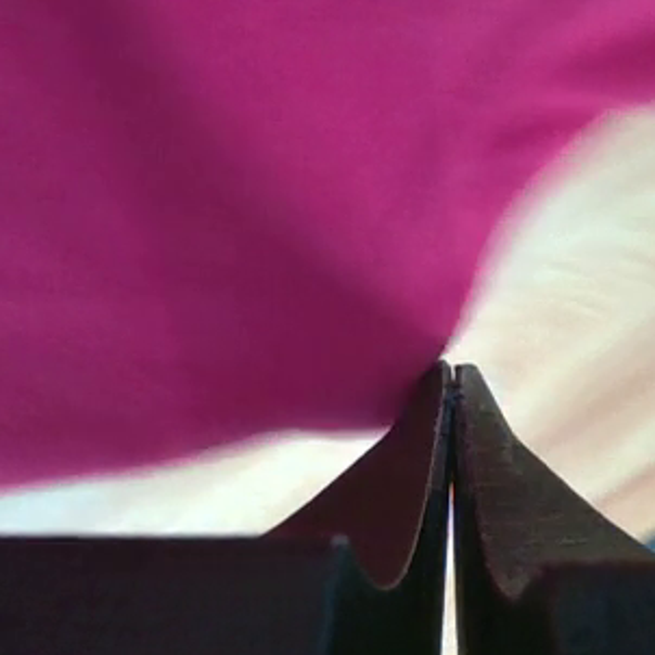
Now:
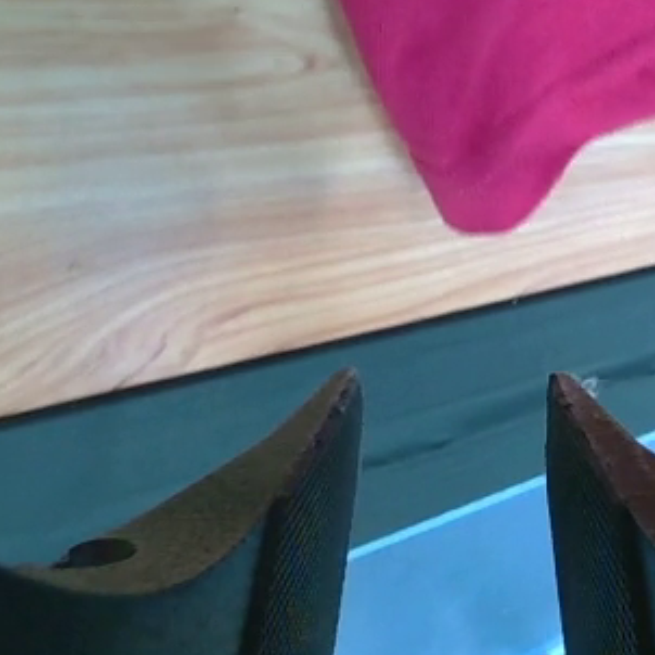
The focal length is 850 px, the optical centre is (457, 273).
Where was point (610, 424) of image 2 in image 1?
on the gripper
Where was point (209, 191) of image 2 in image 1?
out of view
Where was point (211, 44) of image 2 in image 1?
out of view
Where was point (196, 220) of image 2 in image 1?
out of view
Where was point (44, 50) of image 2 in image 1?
out of view
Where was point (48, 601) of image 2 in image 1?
on the gripper
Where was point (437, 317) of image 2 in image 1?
out of view
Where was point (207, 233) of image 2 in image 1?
out of view
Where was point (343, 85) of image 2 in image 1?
out of view
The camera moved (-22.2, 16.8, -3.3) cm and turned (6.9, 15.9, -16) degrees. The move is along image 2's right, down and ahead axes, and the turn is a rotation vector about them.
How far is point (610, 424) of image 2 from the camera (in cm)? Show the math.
Same point in image 1: it moves with the camera, so can't triangulate
Depth by eye ≈ 11.5 cm
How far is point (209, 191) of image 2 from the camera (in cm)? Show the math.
Same point in image 1: out of view, so can't triangulate
Depth by eye ≈ 15.3 cm
